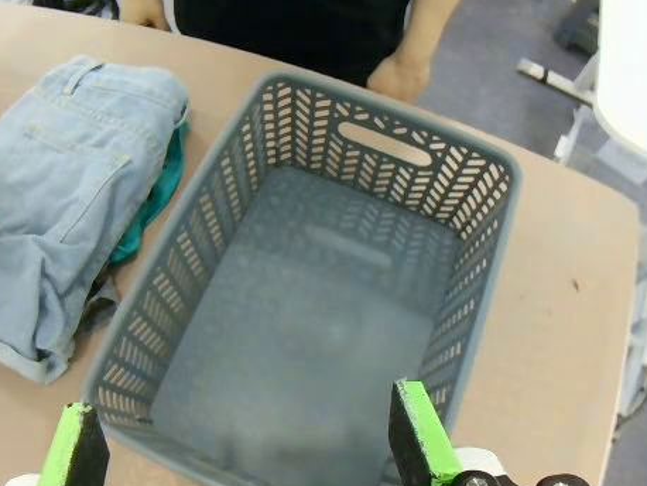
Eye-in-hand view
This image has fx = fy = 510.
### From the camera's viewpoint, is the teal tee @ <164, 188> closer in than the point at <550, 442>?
No.

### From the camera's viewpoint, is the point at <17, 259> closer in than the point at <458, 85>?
Yes.

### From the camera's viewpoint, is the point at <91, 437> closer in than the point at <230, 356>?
Yes.

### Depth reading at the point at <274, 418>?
15.7 inches.

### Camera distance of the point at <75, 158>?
16.6 inches.

